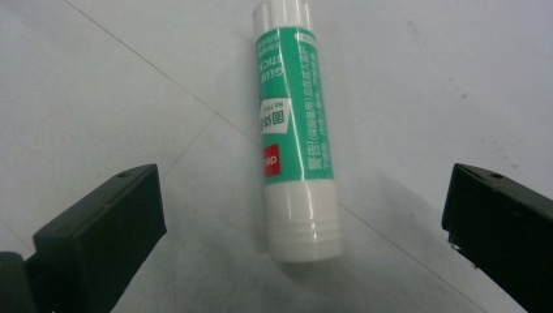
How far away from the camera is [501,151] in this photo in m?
0.12

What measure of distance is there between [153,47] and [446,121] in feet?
0.44

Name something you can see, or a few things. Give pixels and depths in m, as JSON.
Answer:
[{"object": "green-and-white glue stick", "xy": [296, 131], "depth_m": 0.101}]

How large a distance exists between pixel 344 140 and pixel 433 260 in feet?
0.19

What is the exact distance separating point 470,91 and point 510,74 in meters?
0.02

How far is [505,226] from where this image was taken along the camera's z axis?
6.6 centimetres

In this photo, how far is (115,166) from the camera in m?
0.12

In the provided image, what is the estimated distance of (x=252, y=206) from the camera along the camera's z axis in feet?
0.38

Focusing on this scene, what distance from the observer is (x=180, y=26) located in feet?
0.43

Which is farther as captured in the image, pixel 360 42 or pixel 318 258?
pixel 360 42

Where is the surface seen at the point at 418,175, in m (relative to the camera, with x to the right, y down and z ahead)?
(0.058, 0.008, 0.115)

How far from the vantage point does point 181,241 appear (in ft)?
0.37

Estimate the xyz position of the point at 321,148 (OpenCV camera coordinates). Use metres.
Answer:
(0.016, -0.003, 0.103)

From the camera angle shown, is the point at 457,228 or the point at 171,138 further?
the point at 171,138

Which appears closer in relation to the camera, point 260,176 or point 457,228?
point 457,228

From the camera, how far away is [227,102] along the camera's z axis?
0.409ft

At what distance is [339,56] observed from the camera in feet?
0.41

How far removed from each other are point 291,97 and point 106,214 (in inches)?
2.70
